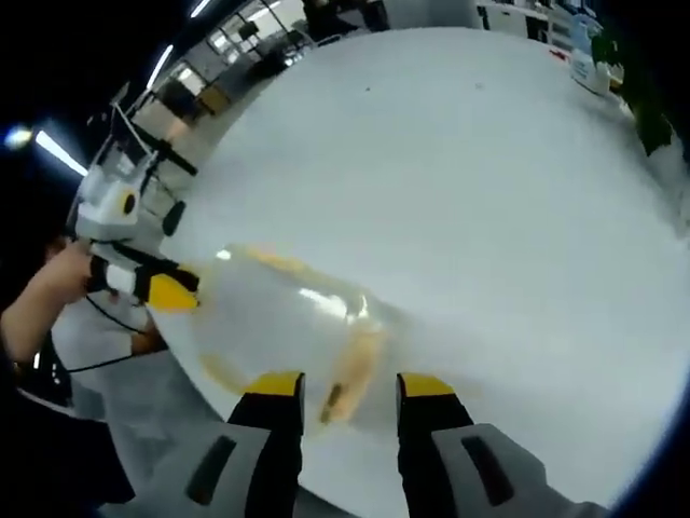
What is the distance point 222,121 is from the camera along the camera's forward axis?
116.53 inches

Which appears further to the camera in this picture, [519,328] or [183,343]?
[183,343]

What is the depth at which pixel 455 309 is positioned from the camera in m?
0.181

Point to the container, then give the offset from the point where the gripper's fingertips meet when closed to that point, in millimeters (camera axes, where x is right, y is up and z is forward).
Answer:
[286,308], offset (-81, 9, 118)

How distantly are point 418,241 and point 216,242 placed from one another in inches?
12.89

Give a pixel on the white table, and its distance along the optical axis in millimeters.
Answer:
(485,195), 201 millimeters

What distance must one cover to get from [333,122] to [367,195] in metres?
0.194

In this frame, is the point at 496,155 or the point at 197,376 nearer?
the point at 496,155

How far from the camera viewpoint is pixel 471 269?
0.609ft

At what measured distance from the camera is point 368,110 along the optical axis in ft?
1.052

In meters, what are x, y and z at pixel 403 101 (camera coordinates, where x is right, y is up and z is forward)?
(0.092, 0.273, 0.300)

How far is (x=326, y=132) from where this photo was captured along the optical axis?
33.7 centimetres

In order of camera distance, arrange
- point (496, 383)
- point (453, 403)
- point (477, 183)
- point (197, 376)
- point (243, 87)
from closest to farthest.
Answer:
point (453, 403) < point (496, 383) < point (477, 183) < point (197, 376) < point (243, 87)

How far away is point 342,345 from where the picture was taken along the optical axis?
0.683 feet

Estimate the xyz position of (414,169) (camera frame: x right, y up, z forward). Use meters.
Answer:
(0.078, 0.114, 0.244)

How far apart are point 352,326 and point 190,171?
0.893 m

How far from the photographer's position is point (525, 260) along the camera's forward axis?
16.6 centimetres

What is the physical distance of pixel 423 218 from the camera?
8.68 inches
